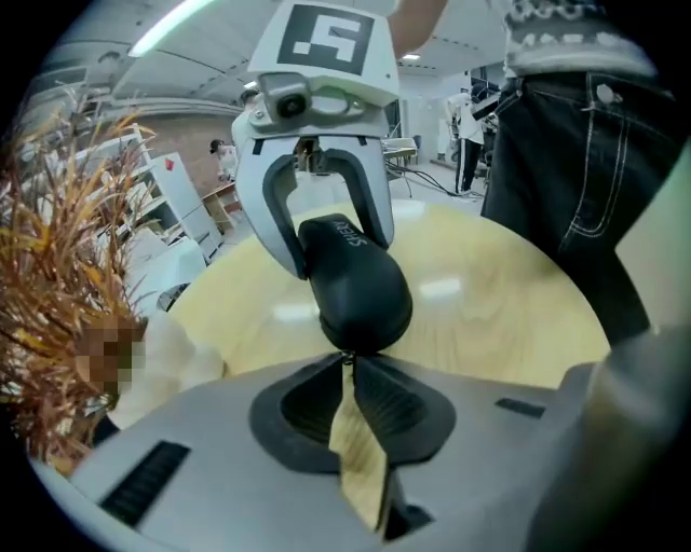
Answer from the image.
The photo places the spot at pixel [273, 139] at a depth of 8.8 cm.
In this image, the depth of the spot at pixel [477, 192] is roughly 198.2 cm.
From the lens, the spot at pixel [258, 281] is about 20.4 cm away.
